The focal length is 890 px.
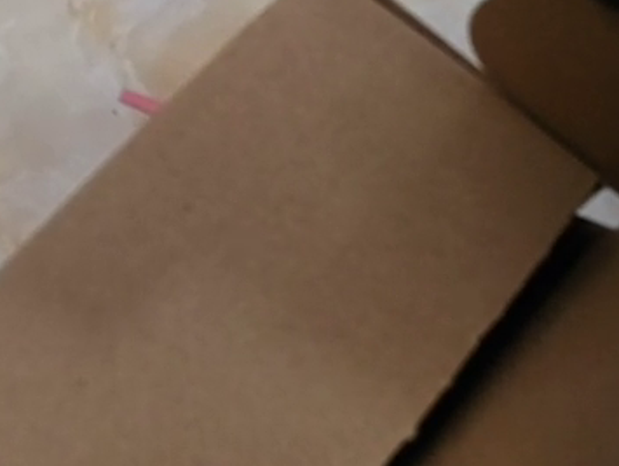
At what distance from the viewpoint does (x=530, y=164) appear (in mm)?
137

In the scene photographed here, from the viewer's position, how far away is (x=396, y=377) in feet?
0.40

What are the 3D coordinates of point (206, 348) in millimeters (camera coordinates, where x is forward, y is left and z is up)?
(119, 14, -16)

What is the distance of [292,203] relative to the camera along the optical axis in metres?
0.13

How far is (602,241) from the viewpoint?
136 millimetres

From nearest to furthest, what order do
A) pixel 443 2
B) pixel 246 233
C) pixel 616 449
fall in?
pixel 616 449 < pixel 246 233 < pixel 443 2

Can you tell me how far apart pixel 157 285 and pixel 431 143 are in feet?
0.15

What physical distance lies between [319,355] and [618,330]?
0.131 ft

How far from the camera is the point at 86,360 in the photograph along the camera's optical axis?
0.12 metres

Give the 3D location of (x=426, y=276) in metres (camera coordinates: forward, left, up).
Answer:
(0.128, -0.017, -0.006)

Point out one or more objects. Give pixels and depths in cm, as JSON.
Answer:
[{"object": "box panel", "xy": [246, 332], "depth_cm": 12.1}]

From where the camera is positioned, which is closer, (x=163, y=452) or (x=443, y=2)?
(x=163, y=452)

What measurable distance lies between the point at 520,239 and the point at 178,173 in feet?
0.17

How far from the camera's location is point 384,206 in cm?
13.1

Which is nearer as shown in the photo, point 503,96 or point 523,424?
point 523,424

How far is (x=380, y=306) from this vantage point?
0.413ft

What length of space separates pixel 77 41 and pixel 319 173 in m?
0.14

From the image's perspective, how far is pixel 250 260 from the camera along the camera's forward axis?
0.410 feet
